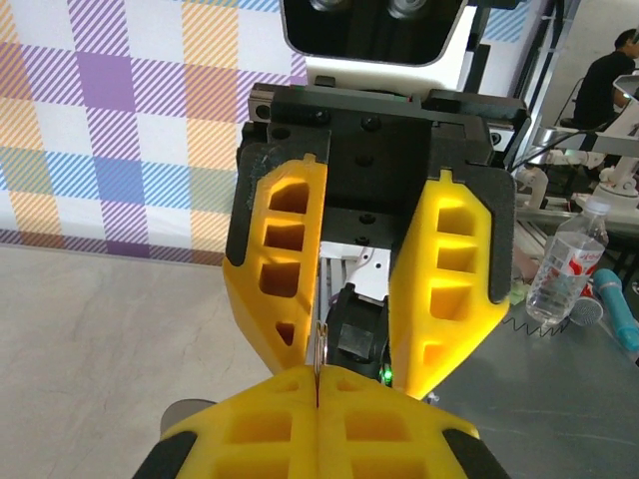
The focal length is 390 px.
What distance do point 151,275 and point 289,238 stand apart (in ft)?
2.104

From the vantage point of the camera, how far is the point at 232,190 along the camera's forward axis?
74.4 cm

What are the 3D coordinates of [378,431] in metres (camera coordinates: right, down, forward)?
(0.012, 0.036, 0.073)

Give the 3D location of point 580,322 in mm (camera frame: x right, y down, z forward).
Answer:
(472, 145, 687)

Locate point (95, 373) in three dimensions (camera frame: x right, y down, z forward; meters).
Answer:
(-0.278, 0.169, 0.495)

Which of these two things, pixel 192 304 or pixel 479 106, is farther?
pixel 192 304

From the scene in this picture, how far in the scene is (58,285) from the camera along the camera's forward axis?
0.637m

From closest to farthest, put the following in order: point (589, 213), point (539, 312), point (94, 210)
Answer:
1. point (589, 213)
2. point (539, 312)
3. point (94, 210)

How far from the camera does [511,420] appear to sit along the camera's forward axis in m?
0.502

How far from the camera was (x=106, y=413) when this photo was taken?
44.9cm

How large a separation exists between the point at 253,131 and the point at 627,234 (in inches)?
55.20

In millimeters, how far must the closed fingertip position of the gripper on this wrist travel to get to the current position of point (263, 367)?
468

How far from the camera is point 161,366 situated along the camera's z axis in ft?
1.699

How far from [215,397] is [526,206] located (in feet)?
3.469

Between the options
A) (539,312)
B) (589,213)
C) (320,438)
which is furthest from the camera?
(539,312)

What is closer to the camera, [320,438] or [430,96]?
[320,438]

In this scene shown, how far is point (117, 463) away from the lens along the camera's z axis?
15.77 inches

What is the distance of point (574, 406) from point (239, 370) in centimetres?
46.2

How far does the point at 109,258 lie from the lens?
720 mm

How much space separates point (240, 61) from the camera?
63.7 centimetres

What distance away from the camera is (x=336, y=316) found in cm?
44.4

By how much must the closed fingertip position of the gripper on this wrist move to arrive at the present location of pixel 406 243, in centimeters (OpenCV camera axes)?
(3.0, -3.4, 3.9)

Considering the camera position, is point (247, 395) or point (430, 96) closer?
point (247, 395)

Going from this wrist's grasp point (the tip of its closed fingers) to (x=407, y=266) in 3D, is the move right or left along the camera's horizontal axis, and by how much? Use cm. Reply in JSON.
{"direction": "right", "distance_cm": 2.9}

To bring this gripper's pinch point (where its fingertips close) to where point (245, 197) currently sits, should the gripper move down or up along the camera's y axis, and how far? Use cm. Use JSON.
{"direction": "up", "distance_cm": 4.8}

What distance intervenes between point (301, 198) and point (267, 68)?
1.934 feet

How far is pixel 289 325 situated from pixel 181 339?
0.509 m
